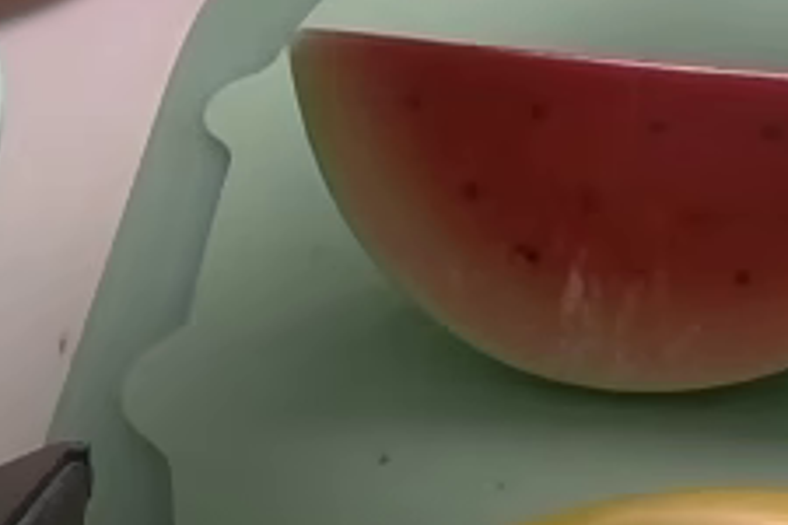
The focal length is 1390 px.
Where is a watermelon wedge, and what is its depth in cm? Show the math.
Position in the image: (625, 225)
Edges: (643, 388), (672, 67)
Size in the image = √((672 - 643)² + (388 - 67)²) = 322 px
Physical size ≈ 6.1 cm
Depth = focal length · physical size / size in the image = 1390 · 6.1 / 322 = 26.3 cm
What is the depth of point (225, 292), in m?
0.302
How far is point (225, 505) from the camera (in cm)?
26.1
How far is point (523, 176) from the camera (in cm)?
24.9
